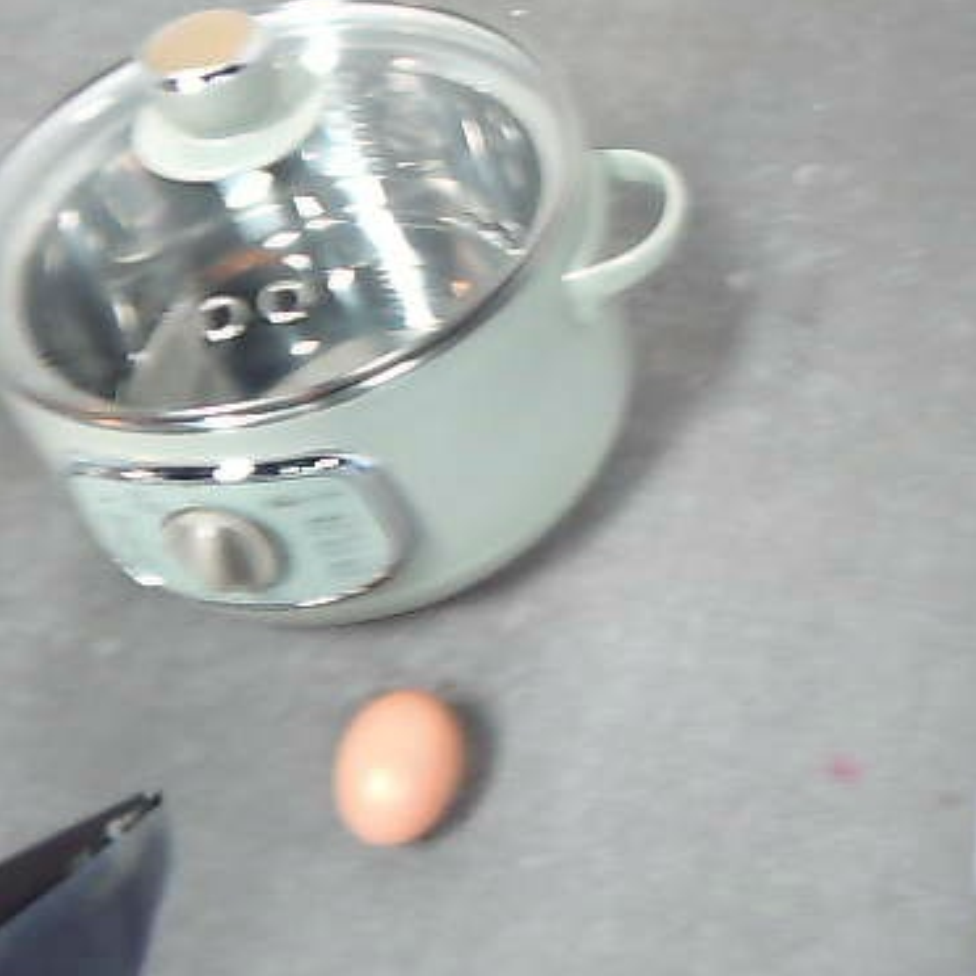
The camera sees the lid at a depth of 501 millimeters.
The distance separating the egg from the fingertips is 288 millimeters.
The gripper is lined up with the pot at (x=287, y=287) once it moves 139 millimeters to the left and 11 millimeters up.
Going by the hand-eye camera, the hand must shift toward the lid up.
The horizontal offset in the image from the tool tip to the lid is 137 millimeters to the left.
